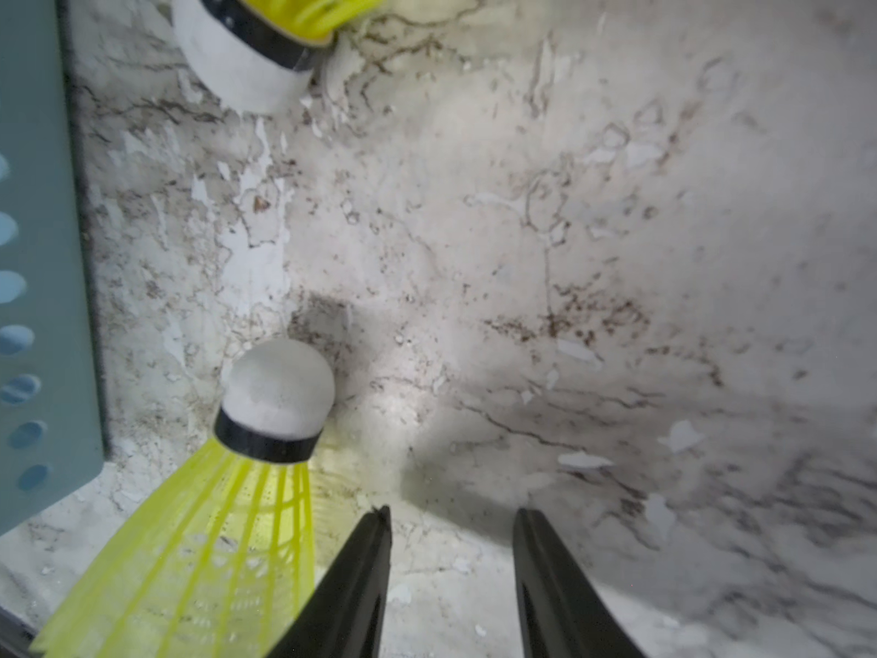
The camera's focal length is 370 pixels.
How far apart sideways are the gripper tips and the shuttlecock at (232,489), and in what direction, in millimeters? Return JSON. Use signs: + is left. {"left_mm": 49}
